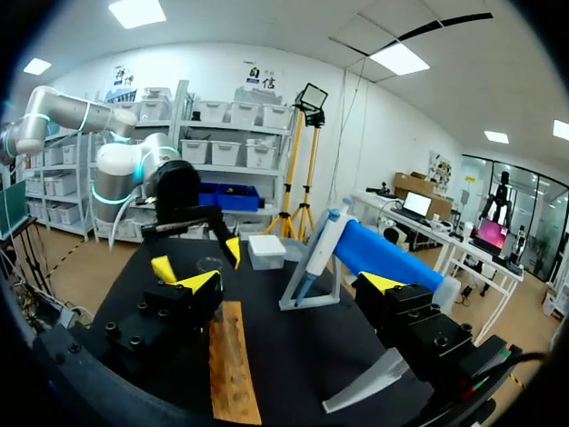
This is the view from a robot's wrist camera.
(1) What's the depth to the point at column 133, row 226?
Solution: Measured from the camera, the point at column 133, row 226 is 159.6 cm away.
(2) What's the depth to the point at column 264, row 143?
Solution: Measured from the camera, the point at column 264, row 143 is 165.8 cm away.
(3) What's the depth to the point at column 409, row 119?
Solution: Measured from the camera, the point at column 409, row 119 is 272.2 cm away.
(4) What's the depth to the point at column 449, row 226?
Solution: Measured from the camera, the point at column 449, row 226 is 127.9 cm away.
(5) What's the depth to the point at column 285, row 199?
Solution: Measured from the camera, the point at column 285, row 199 is 189.7 cm away.
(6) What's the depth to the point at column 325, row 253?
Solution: Measured from the camera, the point at column 325, row 253 is 31.5 cm away.
